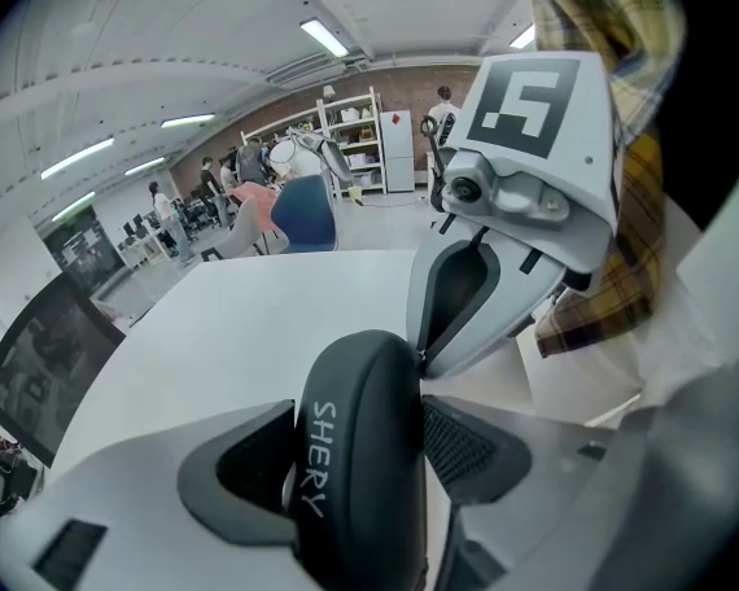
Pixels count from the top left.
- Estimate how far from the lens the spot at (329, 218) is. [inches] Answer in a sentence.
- From the viewpoint of this photo, the spot at (329, 218) is 41 in away.
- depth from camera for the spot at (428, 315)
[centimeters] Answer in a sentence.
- Measured from the camera, the spot at (428, 315) is 13 cm away.
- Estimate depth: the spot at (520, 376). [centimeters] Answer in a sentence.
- From where the picture was taken, the spot at (520, 376) is about 14 cm away.
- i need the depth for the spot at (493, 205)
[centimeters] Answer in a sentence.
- Seen from the camera, the spot at (493, 205) lies at a depth of 9 cm.
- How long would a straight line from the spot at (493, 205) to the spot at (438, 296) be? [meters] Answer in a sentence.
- distance from the spot at (493, 205) to the spot at (438, 296) is roughly 0.07 m
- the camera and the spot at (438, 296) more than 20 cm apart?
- No.
